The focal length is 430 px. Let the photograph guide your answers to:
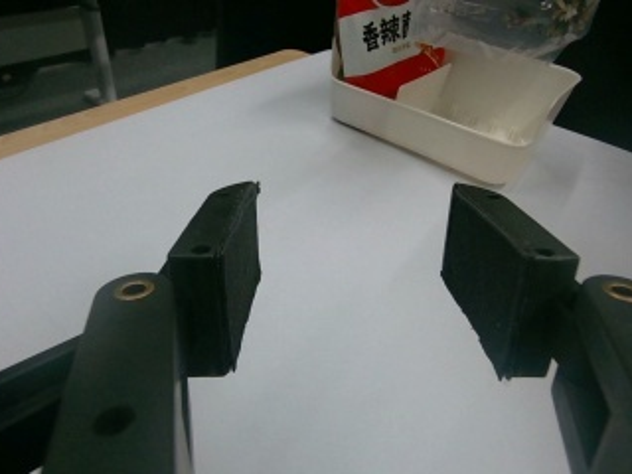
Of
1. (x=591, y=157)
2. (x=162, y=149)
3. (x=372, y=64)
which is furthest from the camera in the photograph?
(x=591, y=157)

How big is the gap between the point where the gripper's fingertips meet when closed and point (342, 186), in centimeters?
28.9

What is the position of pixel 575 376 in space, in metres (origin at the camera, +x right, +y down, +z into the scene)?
(0.046, 0.025, 0.075)

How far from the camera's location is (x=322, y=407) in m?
0.229

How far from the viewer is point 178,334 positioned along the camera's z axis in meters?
0.071

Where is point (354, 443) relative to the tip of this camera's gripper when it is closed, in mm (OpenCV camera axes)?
(12, 109, 108)

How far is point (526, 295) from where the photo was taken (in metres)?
0.081

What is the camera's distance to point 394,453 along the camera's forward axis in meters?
0.214

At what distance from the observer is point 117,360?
61 mm

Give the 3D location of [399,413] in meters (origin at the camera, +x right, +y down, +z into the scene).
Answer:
(0.046, 0.096, 0.231)

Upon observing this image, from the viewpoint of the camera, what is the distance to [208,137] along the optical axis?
0.434 m

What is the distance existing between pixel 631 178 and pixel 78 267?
549 millimetres

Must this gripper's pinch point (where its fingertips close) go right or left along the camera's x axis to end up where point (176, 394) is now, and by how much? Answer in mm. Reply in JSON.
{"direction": "left", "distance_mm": 26}

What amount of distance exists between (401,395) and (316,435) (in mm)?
54

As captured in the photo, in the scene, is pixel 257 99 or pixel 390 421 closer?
pixel 390 421

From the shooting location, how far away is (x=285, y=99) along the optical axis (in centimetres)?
52.6

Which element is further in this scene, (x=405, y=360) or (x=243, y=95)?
(x=243, y=95)

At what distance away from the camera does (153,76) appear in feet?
6.984

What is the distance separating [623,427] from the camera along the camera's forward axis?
0.057m

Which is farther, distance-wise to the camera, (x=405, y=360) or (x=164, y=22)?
(x=164, y=22)

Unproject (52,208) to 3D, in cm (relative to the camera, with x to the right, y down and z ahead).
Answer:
(-19.9, -2.2, 32.6)

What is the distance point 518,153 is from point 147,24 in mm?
2449

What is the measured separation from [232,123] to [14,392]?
42.6cm

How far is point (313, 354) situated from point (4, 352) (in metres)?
0.167

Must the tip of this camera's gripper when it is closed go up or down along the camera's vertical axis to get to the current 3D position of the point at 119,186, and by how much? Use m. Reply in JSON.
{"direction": "up", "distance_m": 0.037}

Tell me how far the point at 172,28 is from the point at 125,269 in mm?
2536

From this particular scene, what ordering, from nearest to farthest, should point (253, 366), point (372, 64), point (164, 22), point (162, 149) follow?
point (253, 366)
point (162, 149)
point (372, 64)
point (164, 22)
